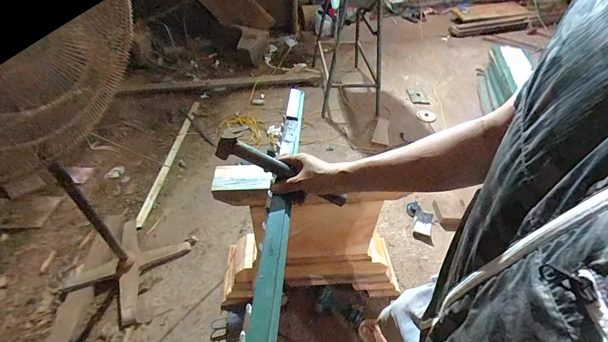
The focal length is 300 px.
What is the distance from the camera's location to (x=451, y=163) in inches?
17.00

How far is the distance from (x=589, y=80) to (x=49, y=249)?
1.87 metres

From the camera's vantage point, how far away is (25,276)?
1.27 meters

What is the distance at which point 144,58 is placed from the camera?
85.92 inches

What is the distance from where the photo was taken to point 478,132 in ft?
1.34

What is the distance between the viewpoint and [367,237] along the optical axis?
1.14 meters

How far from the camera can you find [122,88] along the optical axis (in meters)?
2.02

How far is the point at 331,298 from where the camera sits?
1263 millimetres

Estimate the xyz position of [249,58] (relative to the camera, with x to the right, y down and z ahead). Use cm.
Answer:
(-50.9, -104.7, 276.1)

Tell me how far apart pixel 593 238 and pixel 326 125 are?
6.787ft

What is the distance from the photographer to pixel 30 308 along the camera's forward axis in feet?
3.94

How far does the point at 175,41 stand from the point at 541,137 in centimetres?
272.0

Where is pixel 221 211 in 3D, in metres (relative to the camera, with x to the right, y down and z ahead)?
(-0.441, 0.215, 1.587)

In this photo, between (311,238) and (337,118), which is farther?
(337,118)

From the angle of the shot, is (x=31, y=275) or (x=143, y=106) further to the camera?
(x=143, y=106)

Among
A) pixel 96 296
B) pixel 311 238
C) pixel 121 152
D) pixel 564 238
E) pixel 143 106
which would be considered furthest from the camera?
pixel 143 106

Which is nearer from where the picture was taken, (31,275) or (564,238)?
(564,238)

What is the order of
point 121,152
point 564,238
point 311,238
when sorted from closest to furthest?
1. point 564,238
2. point 311,238
3. point 121,152

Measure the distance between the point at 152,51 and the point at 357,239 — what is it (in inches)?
83.83

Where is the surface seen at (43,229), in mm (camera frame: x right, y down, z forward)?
(-1284, 286, 1447)

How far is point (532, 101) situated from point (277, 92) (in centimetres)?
227.6

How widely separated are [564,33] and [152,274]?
151.0 cm

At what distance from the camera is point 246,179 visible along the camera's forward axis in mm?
934
